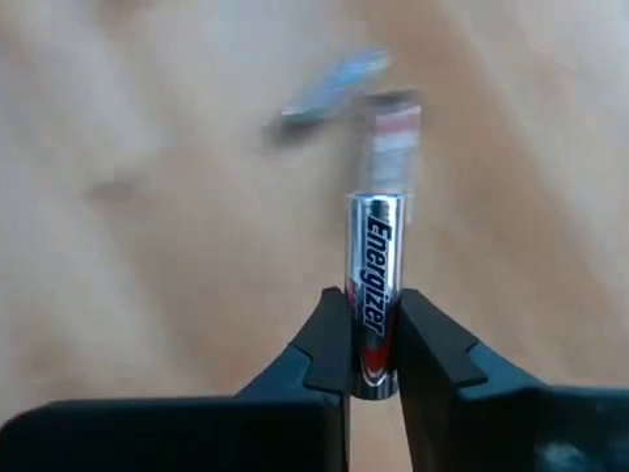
Out of the surface at (58, 445) and the surface at (554, 80), which one is the farther away?
Answer:
the surface at (554, 80)
How far is the surface at (125, 72) from me, looking through this camera (centimetres)? Roughly is fine.
Answer:
~17 cm
Has the surface at (452, 222) got more than 8 cm of space between it and the camera? Reply YES or NO.
Answer:
YES
What's the range from the camera to the surface at (30, 366) (centimetres)? Roughly is fine.
Answer:
~18 cm
